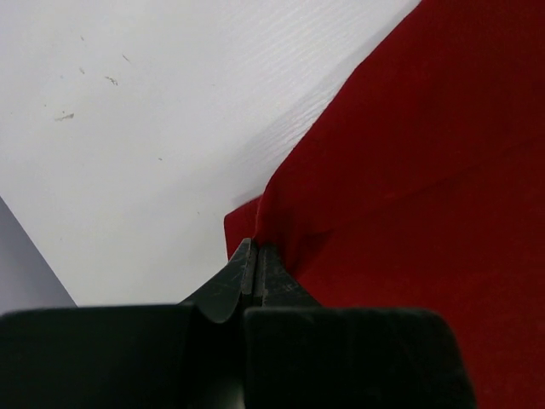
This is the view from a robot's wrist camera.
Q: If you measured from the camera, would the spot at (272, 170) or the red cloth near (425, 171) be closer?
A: the red cloth near (425, 171)
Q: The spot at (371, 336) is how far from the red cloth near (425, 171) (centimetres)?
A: 15.3 cm
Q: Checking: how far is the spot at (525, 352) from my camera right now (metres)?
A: 0.184 m
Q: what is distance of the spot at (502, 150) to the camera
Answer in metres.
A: 0.155 m
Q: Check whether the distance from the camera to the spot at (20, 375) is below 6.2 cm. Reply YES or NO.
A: YES
